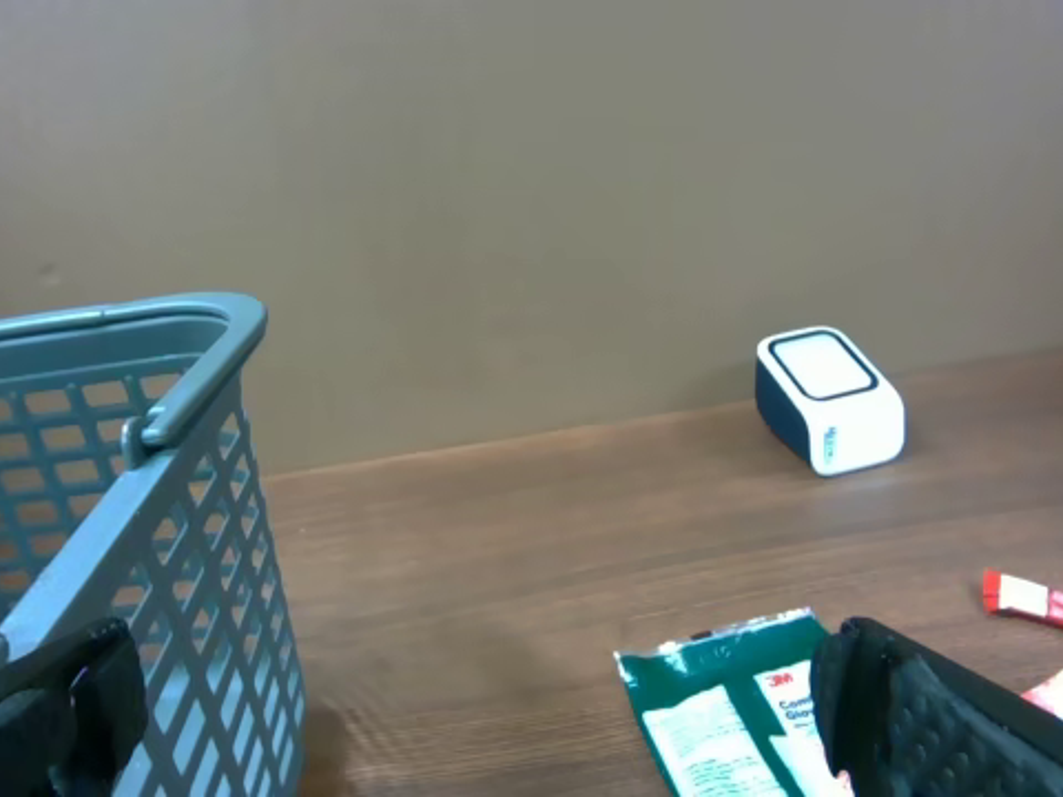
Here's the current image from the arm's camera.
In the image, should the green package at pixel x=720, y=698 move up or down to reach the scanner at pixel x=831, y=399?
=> up
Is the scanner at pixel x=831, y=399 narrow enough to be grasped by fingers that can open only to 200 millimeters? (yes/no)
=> yes
